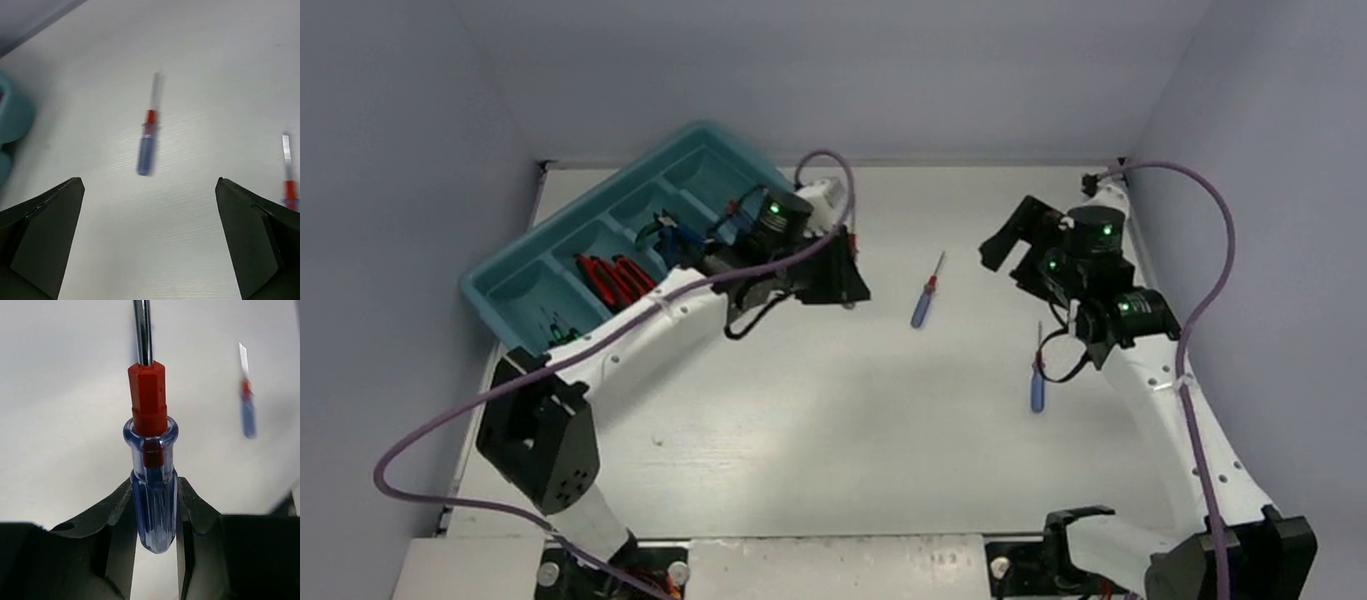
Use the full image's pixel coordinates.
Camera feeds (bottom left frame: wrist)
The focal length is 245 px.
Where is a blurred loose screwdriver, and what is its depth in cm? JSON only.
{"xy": [247, 415], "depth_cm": 43.7}
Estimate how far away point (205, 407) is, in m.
0.393
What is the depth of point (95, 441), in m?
0.302
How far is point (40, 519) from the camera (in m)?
0.277
